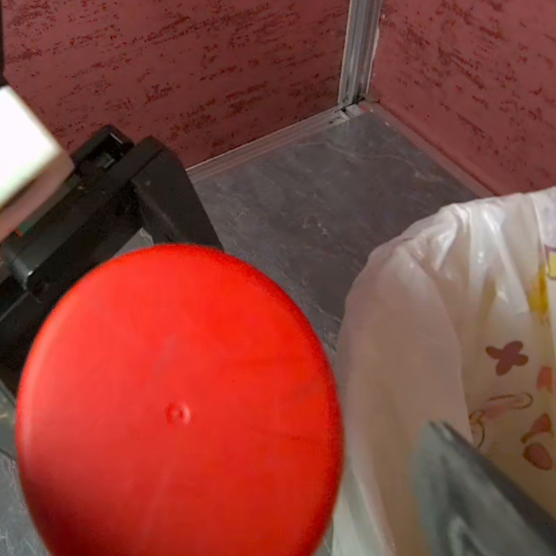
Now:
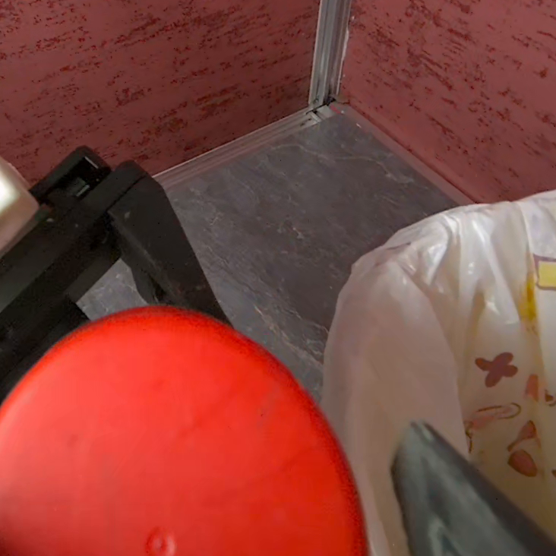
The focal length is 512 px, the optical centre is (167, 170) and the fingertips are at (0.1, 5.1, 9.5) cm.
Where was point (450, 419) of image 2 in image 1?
[455, 405]
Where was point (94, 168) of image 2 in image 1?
[119, 143]
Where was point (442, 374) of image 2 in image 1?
[447, 358]
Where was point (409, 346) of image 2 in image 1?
[415, 329]
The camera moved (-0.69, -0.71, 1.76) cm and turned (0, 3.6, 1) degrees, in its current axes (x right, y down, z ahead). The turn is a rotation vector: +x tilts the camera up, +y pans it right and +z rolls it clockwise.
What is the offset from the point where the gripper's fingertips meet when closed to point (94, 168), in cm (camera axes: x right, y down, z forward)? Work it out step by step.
Same point in image 1: (119, 143)
Lens distortion: small, but non-square pixels can throw off triangulation
Depth by eye ≈ 19.3 cm
Right of the camera = (x - centre x) · depth / focal length = (94 - 167) · 19.3 / 512 = -2.8 cm
Down from the camera = (y - centre y) · depth / focal length = (168 - 170) · 19.3 / 512 = -0.1 cm
Offset = (right, down, depth) - fingertips = (-2.8, -0.1, 19.3) - (0.1, 5.1, 9.5) = (-2.9, -5.2, 9.8) cm
Would closing now pinch that exact spot? no
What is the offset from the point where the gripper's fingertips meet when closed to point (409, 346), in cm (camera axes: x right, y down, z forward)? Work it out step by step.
Same point in image 1: (415, 329)
Lens distortion: small
With the camera's turn undone = (415, 329) rotated by (0, -3.6, -1) degrees = (379, 321)
Parallax in x = 379 - 409 = -30 px
Pixels from centre = 379 - 167 = 212 px
Depth = (focal length · move right - pixels from centre · move ahead) / parallax = (512 · (-0.69) - 212 · 1.76) / (-30) = (-353.28 - 373.12) / (-30) = -726.4 / (-30) = 24.2 cm
Right of the camera ≈ 11.5 cm
Down from the camera ≈ 7.8 cm
Offset = (right, down, depth) - fingertips = (11.5, 7.8, 24.2) - (0.1, 5.1, 9.5) = (11.4, 2.7, 14.7) cm
Would closing now pinch that exact spot? no
